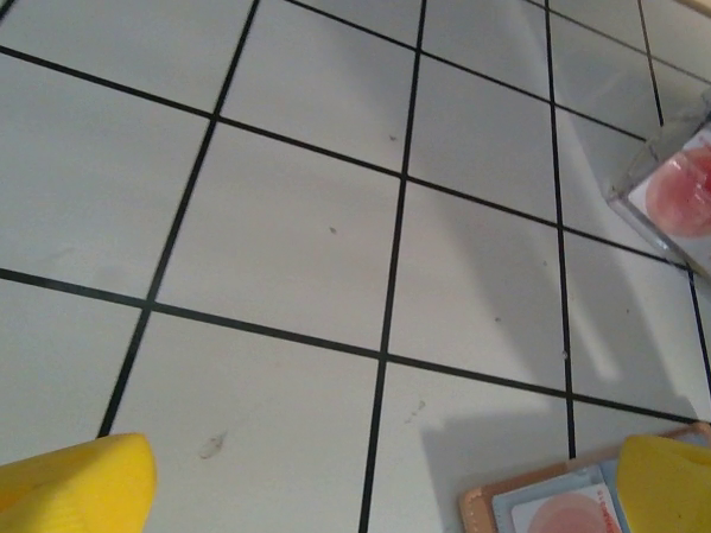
What side-to-side motion aligns the claw with the tile at (x=96, y=159)?
1. right by 4.9 inches
2. left by 4.9 inches
2
Forward distance along the gripper's axis, fingertips to the tile at (x=96, y=159)?
1. 3.3 inches
2. 5.3 inches
2
in my own camera frame should I move up or down so I'm pointing straight at the tile at (x=96, y=159)
1. up
2. down
1
